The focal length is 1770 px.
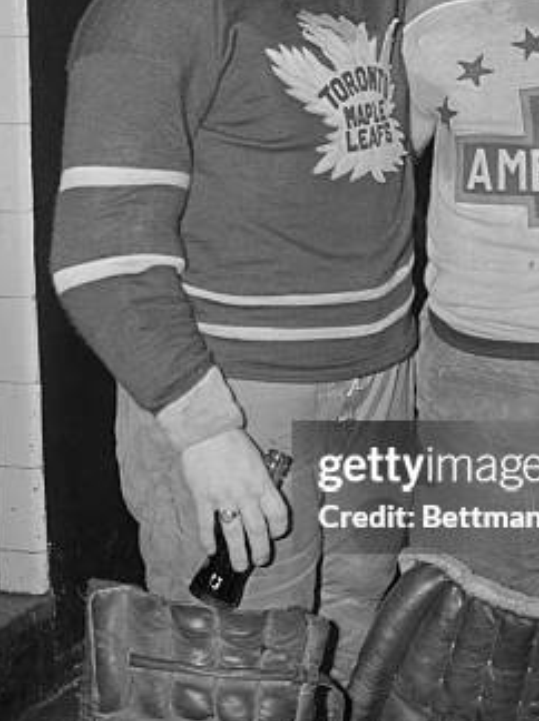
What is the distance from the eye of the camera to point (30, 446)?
217cm

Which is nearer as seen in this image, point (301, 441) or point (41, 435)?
point (301, 441)

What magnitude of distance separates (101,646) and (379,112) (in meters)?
0.47

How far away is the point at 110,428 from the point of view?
2.26 metres

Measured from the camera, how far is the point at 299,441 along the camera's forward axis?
1398 mm

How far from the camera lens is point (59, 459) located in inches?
85.9

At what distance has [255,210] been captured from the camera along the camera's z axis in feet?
4.42

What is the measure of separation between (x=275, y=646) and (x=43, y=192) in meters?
0.88

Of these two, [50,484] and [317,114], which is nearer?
[317,114]

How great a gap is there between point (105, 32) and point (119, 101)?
0.06 m

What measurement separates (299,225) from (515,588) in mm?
351

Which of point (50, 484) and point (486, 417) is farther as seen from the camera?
point (50, 484)

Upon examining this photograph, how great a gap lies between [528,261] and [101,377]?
930 millimetres

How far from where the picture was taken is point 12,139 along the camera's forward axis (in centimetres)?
209

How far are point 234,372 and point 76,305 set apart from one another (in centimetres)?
15

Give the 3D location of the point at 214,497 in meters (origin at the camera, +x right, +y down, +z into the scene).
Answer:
(-0.04, 0.10, 1.31)

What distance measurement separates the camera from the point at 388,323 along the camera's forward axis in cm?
144

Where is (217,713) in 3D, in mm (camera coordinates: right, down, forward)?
(-39, 269, 1371)

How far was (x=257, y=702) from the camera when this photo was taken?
1367 mm

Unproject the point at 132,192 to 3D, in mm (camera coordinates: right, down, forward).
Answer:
(-98, -121, 1273)

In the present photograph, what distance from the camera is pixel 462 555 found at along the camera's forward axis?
4.79ft
